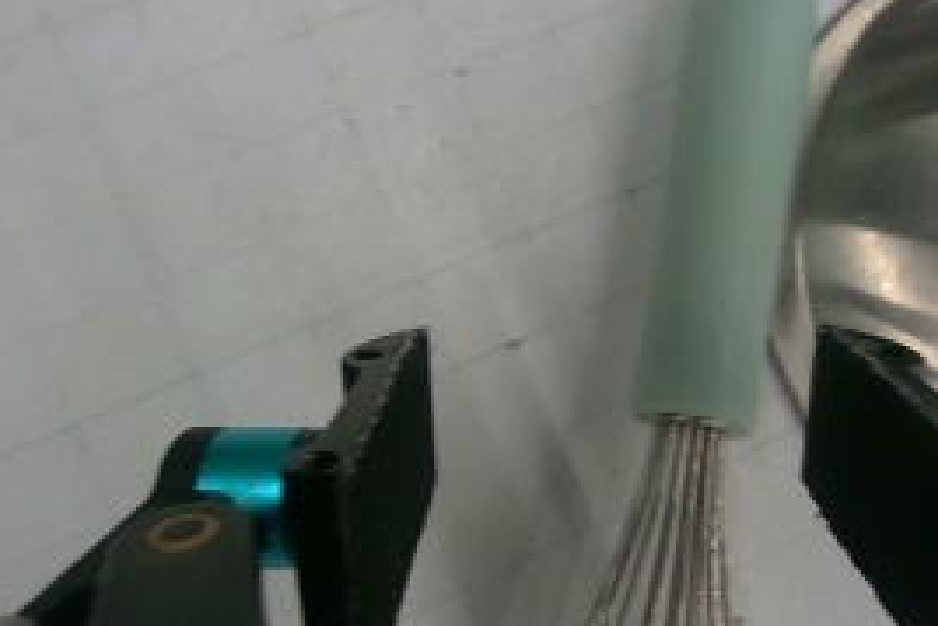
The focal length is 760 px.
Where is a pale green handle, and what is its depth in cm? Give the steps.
Pixel: (747, 68)
Edge pixels: (668, 168), (790, 187)
Size in the image = sqrt((790 - 668)^2 + (187 - 168)^2) = 123 px
Actual size ≈ 2.2 cm
Distance from the camera = focal length * actual size / size in the image = 760 * 2.2 / 123 = 13.6 cm
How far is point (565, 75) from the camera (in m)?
0.157
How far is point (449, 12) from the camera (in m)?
0.158
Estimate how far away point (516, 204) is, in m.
0.152
